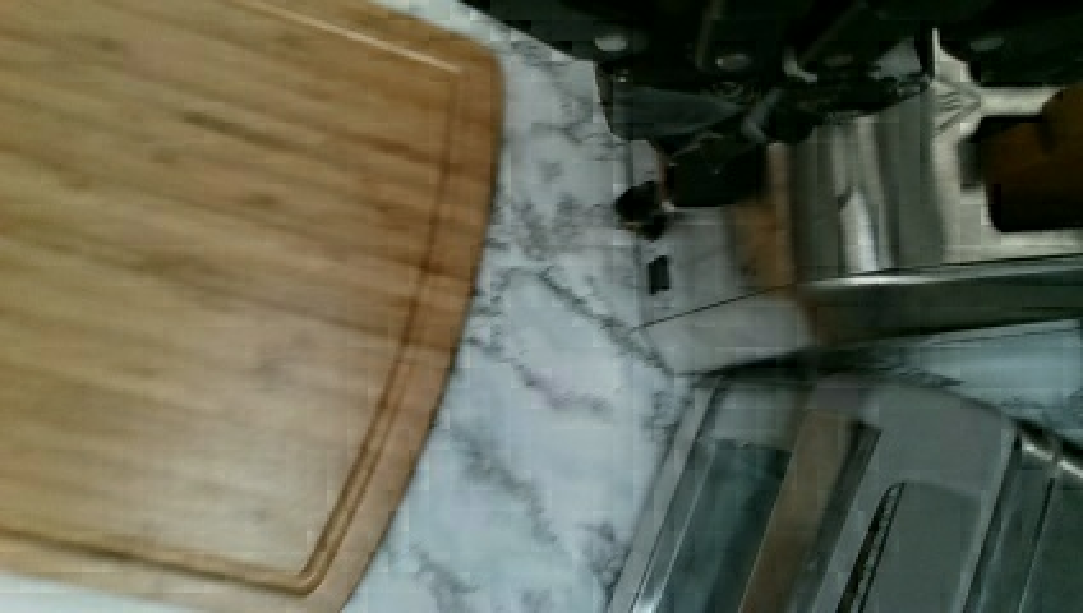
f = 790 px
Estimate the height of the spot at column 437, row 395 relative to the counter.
Approximately 16 millimeters
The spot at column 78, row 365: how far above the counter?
Approximately 18 millimeters
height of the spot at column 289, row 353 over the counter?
Approximately 17 millimeters
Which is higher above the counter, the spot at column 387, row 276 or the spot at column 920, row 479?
The spot at column 920, row 479
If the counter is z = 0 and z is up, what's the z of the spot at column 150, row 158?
Approximately 18 millimeters
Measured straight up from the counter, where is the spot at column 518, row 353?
Approximately 0 millimeters
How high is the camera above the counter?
Approximately 404 millimeters
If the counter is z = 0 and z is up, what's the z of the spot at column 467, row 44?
Approximately 17 millimeters
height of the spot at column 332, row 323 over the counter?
Approximately 17 millimeters
